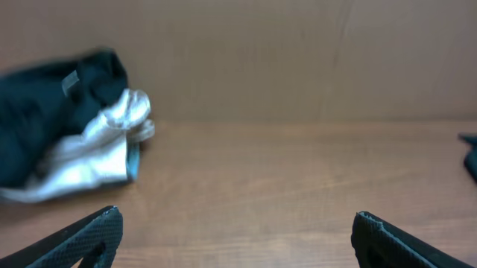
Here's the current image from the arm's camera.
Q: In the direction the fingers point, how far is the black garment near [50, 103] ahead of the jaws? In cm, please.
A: 23.6
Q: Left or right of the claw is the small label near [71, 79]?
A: left
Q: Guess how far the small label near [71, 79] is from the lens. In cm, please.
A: 36.2
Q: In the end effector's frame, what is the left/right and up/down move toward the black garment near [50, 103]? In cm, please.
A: left 25.4 and down 3.1
